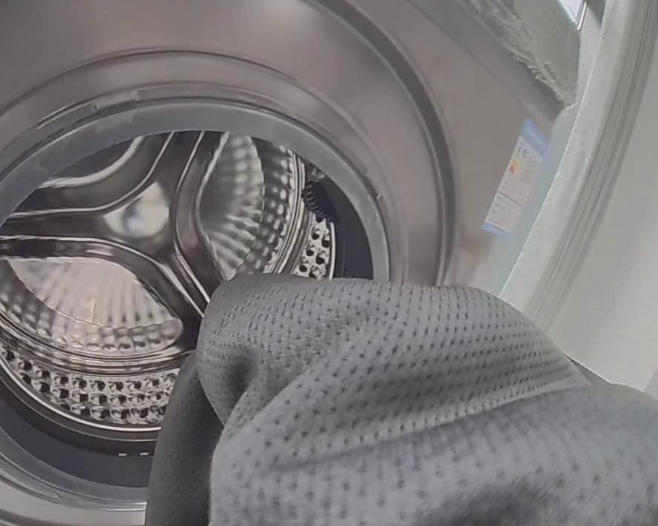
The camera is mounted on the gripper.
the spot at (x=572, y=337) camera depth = 83.4 inches.
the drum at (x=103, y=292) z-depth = 18.0 inches.
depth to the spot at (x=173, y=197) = 17.8 inches.
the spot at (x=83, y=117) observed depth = 5.7 inches.
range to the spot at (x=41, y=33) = 4.8 inches.
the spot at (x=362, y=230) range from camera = 10.6 inches.
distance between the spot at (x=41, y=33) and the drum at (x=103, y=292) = 15.9 inches.
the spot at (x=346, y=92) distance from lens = 8.6 inches.
